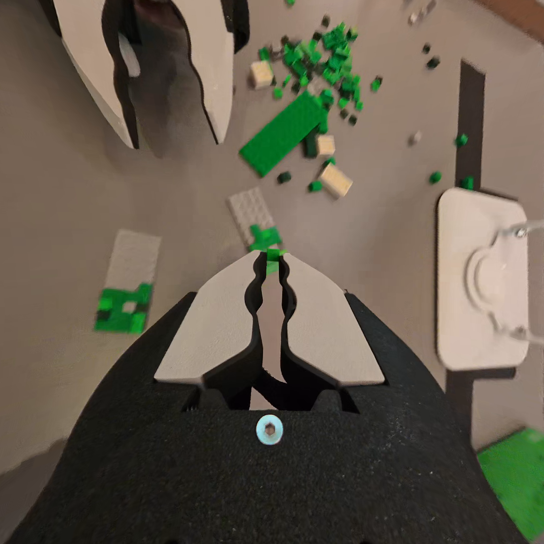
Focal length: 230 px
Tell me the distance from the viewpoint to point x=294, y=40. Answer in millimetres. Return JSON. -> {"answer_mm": 230}
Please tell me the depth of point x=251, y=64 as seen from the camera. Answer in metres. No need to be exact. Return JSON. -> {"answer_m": 0.22}
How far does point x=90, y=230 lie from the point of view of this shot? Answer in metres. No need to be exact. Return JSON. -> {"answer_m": 0.18}
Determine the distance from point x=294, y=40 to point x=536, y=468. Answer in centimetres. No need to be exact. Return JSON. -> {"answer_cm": 53}
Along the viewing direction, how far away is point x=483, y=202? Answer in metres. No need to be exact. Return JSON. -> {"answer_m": 0.31}
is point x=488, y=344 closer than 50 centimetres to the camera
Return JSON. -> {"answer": true}
